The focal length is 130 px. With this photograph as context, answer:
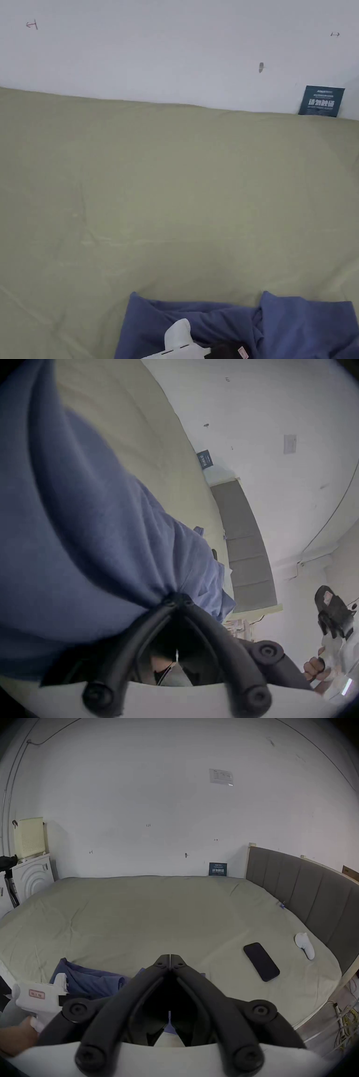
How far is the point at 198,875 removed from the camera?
1270 millimetres

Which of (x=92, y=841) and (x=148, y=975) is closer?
(x=148, y=975)

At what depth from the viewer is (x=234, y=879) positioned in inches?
43.85

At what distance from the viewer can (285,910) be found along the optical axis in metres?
0.560

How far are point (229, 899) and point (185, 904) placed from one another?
0.260 m

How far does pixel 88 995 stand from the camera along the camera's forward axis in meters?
0.194

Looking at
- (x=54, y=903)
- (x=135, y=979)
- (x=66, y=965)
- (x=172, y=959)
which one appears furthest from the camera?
(x=54, y=903)

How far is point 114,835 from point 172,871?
675 millimetres

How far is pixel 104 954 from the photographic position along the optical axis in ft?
1.194

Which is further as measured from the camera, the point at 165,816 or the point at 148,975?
the point at 165,816

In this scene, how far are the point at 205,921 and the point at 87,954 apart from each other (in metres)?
0.479

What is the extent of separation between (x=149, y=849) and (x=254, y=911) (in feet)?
3.300

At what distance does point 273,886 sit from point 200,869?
0.685 metres

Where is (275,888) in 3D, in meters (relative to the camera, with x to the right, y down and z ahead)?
(0.612, -0.059, 0.700)

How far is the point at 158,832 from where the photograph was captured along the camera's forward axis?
1.097m

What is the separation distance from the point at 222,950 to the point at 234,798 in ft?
4.200

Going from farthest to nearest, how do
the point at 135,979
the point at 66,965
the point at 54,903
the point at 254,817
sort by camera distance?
the point at 254,817 → the point at 54,903 → the point at 66,965 → the point at 135,979

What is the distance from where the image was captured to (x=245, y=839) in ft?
3.659

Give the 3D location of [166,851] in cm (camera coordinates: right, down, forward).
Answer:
(-11.2, -42.2, 117.5)

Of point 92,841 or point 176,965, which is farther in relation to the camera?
point 92,841

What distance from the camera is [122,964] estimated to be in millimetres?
345

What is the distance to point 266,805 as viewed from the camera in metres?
0.946

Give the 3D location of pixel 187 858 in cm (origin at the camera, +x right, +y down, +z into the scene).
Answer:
(8.0, -36.2, 120.5)
